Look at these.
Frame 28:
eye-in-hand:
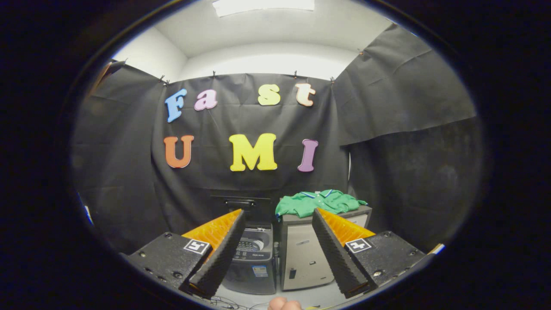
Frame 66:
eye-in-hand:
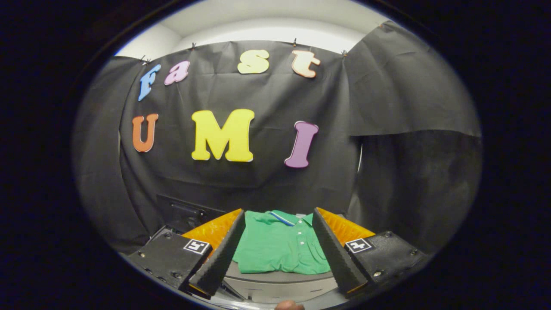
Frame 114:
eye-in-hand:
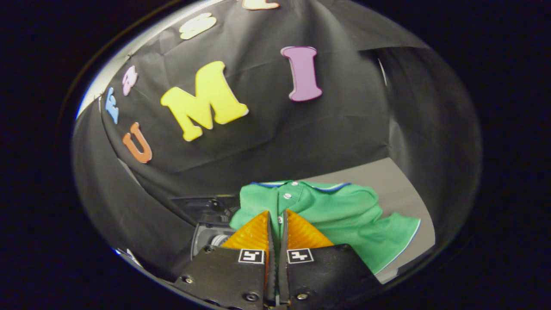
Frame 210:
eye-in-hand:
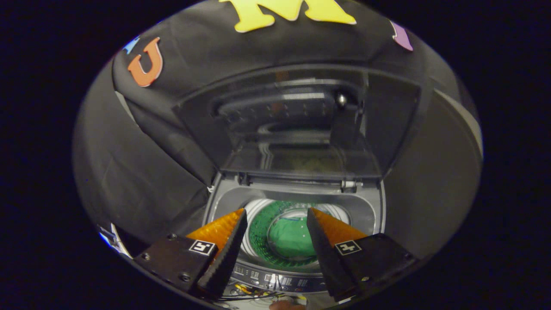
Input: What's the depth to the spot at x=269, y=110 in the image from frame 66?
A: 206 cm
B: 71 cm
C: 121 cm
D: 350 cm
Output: B: 71 cm
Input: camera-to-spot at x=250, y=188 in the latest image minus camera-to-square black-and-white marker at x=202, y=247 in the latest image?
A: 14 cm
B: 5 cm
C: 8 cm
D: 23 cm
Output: D: 23 cm
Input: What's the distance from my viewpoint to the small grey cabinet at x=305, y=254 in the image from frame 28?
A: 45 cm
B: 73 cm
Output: A: 45 cm
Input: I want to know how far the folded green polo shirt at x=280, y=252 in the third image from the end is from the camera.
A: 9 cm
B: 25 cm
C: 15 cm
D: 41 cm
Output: B: 25 cm
